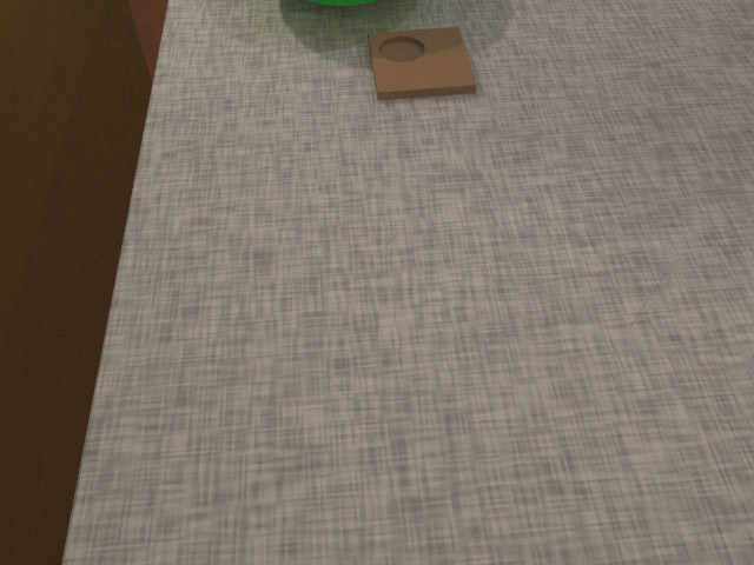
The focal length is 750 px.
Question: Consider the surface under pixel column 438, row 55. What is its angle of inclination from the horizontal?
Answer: 0 degrees.

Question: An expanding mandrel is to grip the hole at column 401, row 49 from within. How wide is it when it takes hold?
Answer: 40 mm.

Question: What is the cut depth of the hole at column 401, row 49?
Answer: 5 mm.

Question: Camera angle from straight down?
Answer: 40 degrees.

